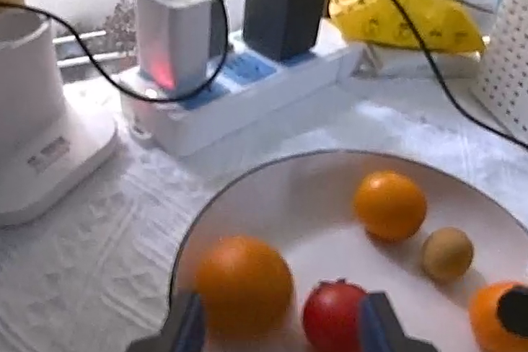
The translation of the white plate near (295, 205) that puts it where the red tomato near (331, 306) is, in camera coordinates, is 1.1 cm to the right, 3.5 cm down and 5.9 cm back.
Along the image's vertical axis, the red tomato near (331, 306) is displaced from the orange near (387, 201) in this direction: down.
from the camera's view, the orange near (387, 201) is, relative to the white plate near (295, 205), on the right.
